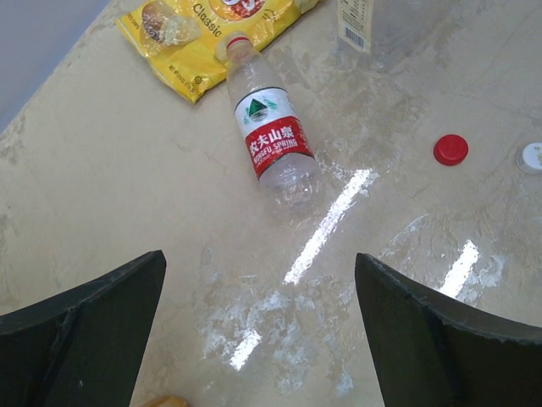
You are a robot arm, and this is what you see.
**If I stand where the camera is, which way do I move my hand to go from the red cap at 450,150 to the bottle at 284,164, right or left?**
Left.

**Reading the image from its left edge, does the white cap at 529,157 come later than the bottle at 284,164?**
Yes.

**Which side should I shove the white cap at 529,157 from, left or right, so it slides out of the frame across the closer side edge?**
Left.

